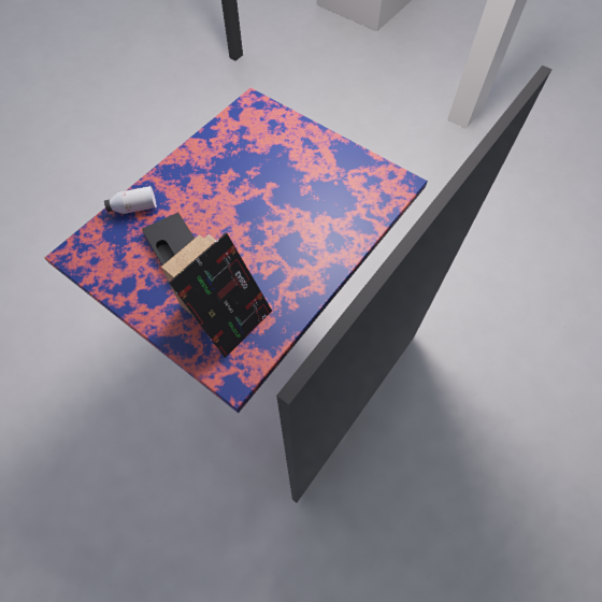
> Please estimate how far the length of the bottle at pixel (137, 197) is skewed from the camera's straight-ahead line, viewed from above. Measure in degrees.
approx. 75°
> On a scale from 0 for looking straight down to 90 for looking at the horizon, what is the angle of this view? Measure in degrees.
approx. 28°
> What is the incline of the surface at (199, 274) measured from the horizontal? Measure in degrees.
approx. 62°
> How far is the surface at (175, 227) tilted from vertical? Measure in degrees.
approx. 90°
